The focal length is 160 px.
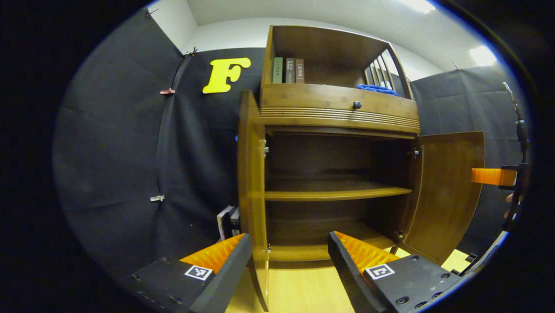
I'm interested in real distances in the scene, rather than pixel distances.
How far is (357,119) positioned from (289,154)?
43.2 cm

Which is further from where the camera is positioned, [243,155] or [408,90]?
[408,90]

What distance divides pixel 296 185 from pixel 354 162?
398 millimetres

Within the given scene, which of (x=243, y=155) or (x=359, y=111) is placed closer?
(x=243, y=155)

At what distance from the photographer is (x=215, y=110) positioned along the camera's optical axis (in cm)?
86.5

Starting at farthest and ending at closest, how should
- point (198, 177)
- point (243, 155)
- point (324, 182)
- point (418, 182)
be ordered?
point (198, 177), point (324, 182), point (418, 182), point (243, 155)

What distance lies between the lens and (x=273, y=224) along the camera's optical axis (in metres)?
0.790

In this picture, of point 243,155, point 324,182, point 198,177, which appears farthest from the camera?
point 198,177

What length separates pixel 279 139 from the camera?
804 millimetres

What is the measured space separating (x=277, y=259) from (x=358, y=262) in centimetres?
53.7

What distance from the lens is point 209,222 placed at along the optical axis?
0.879 metres

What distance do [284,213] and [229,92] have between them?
858mm

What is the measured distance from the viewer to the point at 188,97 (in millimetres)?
839

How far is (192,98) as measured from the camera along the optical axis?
2.773 feet

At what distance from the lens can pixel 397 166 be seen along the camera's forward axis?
0.535 m

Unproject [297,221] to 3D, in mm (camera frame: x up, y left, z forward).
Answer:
(-402, -104, 805)

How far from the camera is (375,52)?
563mm

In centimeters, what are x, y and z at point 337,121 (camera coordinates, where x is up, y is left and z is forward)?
(11.7, -17.2, 43.0)

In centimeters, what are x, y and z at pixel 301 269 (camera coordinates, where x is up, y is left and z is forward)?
(-52.1, -8.9, 49.3)

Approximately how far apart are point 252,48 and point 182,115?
0.724 meters

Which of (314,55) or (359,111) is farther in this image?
(314,55)

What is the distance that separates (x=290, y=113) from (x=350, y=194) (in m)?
0.336

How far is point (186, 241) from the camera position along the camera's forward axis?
82.6 cm
